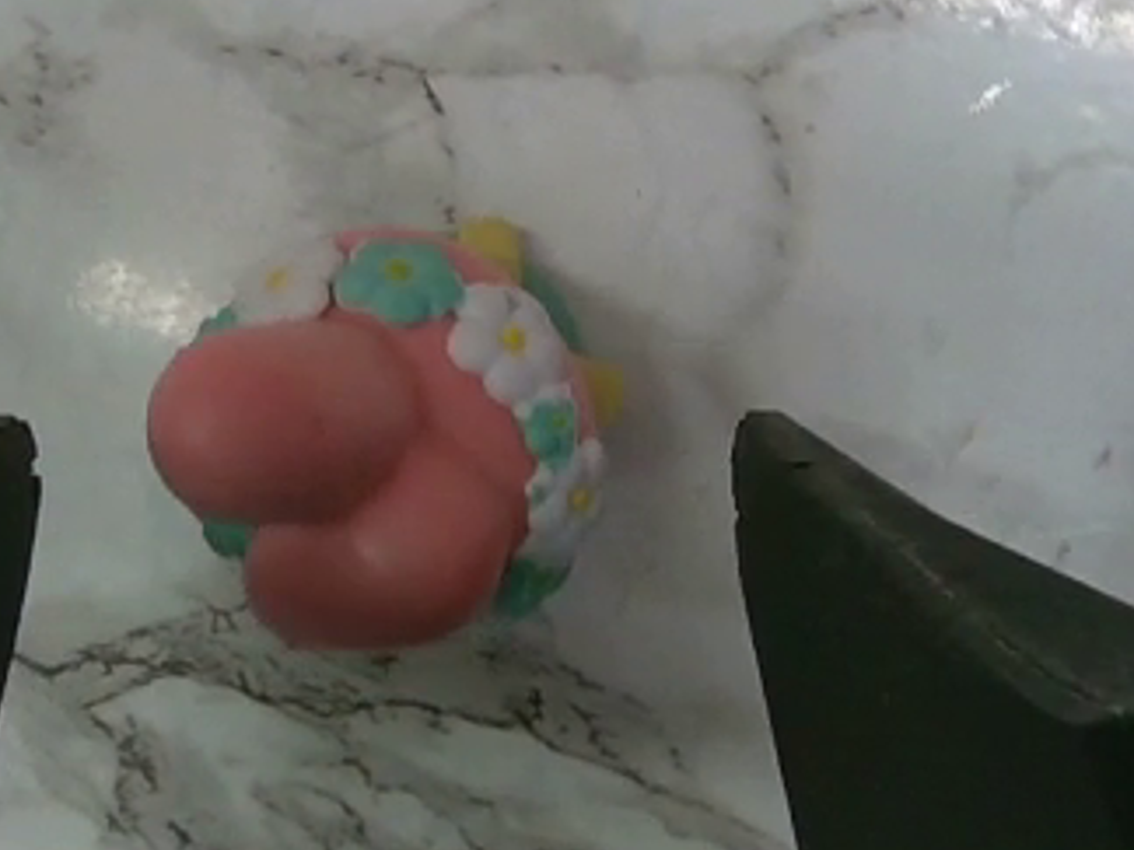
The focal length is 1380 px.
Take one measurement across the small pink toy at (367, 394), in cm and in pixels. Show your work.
Physical size ≈ 4.0 cm
Opposite edges: (278, 263), (517, 613)
Size in the image = √((517 − 278)² + (613 − 263)²) = 424 px
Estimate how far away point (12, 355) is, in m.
0.190
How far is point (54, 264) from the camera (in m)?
0.187
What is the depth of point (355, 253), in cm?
13.1
